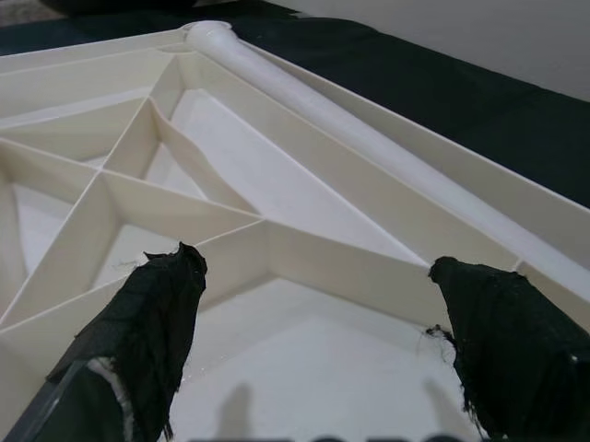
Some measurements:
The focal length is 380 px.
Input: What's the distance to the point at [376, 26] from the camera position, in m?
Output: 0.53 meters or so.
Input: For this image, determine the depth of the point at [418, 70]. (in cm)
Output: It's roughly 41 centimeters from the lens.
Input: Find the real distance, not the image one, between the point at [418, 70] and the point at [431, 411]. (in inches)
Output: I get 15 inches.
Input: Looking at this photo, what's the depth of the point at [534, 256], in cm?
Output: Around 16 centimeters.
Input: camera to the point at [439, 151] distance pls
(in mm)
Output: 223 millimeters or so.
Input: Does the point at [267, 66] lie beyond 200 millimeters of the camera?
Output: yes
